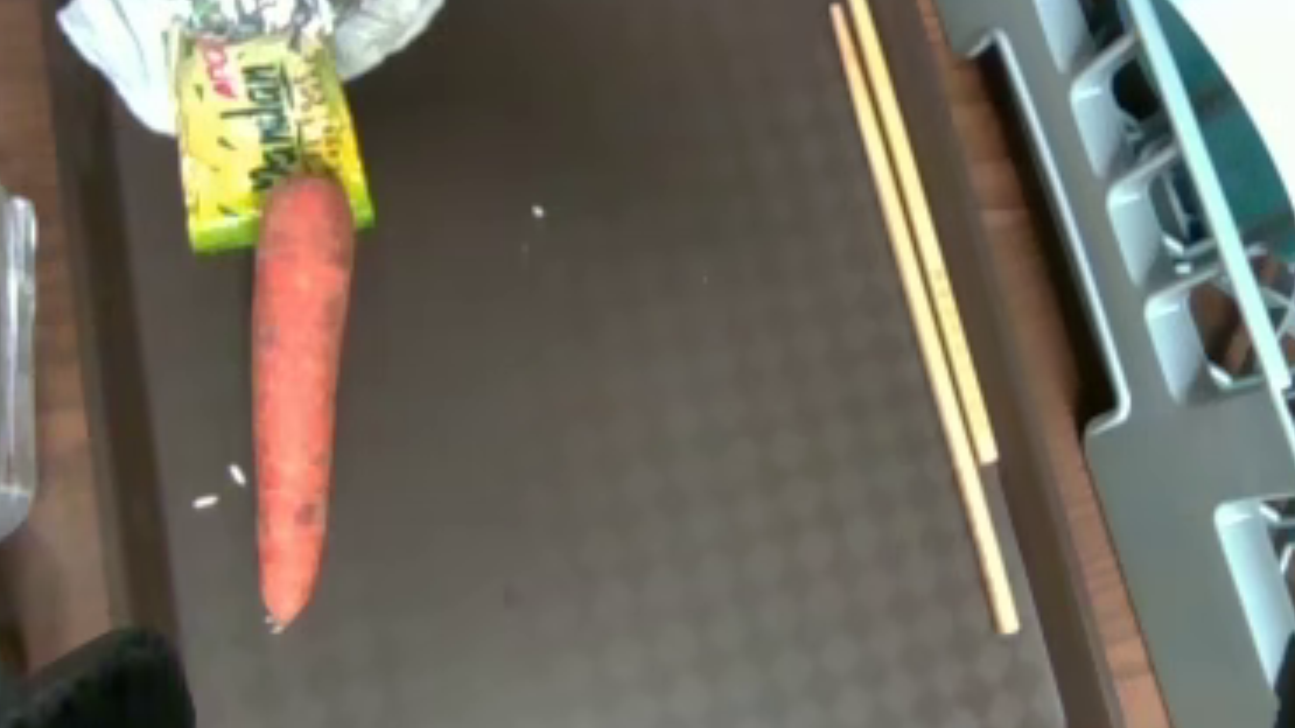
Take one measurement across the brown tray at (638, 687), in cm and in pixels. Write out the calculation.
Actual size ≈ 30.4 cm
Opposite edges: (100, 433), (1003, 320)
Apparent size = √((1003 − 100)² + (433 − 320)²) = 910 px
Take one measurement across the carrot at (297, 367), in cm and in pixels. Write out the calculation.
Actual size ≈ 13.5 cm
Opposite edges: (283, 625), (309, 177)
Apparent size = √((309 − 283)² + (625 − 177)²) = 449 px
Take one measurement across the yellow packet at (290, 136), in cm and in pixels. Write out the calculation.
Actual size ≈ 5.3 cm
Opposite edges: (179, 147), (353, 130)
Apparent size = √((353 − 179)² + (147 − 130)²) = 175 px
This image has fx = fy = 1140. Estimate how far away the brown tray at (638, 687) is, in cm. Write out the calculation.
Distance = focal length × actual size ÷ apparent size = 1140 × 30.4 ÷ 910 = 38.1 cm
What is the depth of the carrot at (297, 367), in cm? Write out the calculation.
Distance = focal length × actual size ÷ apparent size = 1140 × 13.5 ÷ 449 = 34.3 cm
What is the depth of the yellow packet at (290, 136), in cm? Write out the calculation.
Distance = focal length × actual size ÷ apparent size = 1140 × 5.3 ÷ 175 = 34.5 cm
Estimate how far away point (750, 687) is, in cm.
36.9
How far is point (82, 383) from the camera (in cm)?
34.3
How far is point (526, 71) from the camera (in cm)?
40.6
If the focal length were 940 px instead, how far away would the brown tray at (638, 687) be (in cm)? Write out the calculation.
Distance = focal length × actual size ÷ apparent size = 940 × 30.4 ÷ 910 = 31.4 cm
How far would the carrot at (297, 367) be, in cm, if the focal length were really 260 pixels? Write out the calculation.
Distance = focal length × actual size ÷ apparent size = 260 × 13.5 ÷ 449 = 7.8 cm
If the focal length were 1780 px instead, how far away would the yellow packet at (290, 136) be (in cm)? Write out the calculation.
Distance = focal length × actual size ÷ apparent size = 1780 × 5.3 ÷ 175 = 53.9 cm
